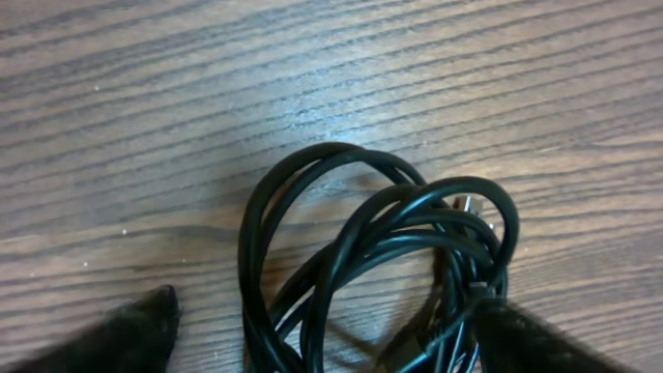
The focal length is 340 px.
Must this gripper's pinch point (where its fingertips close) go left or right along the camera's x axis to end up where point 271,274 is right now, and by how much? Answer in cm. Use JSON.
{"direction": "left", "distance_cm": 2.6}

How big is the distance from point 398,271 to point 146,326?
0.109 metres

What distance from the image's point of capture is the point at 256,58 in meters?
0.144

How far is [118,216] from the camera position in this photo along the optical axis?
13.7 centimetres

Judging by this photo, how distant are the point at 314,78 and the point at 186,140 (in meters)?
0.061

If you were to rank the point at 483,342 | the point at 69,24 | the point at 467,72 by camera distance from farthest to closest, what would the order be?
the point at 467,72 > the point at 69,24 > the point at 483,342

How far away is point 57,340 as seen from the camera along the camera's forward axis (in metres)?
0.134

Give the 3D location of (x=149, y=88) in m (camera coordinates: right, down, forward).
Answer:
(-0.075, -0.040, 0.137)

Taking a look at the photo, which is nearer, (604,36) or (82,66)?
(82,66)

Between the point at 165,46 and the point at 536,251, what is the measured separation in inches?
7.76

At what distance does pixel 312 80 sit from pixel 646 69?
17.9 centimetres

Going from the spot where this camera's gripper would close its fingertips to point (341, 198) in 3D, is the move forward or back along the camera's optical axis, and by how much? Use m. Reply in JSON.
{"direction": "forward", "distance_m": 0.057}

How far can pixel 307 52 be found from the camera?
0.484 feet

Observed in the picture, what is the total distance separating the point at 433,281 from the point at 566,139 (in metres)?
0.100

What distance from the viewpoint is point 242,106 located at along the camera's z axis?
14.4cm

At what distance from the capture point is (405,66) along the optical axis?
155 millimetres

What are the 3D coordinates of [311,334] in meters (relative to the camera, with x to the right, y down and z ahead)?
(-0.006, 0.040, 0.091)

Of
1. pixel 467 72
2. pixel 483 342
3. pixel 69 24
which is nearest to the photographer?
pixel 483 342

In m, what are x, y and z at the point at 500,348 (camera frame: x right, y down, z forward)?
(0.041, 0.039, 0.082)

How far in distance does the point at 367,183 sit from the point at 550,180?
0.096 m

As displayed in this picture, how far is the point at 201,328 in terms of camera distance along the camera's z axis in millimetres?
143

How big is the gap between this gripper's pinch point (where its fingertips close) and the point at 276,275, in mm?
58

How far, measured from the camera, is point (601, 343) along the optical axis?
0.583 ft

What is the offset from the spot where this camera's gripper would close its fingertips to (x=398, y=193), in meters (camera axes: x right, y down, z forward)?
(0.020, -0.032, 0.001)

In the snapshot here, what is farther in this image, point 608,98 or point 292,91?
point 608,98

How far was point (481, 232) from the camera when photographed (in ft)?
0.402

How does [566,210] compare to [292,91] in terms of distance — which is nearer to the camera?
[292,91]
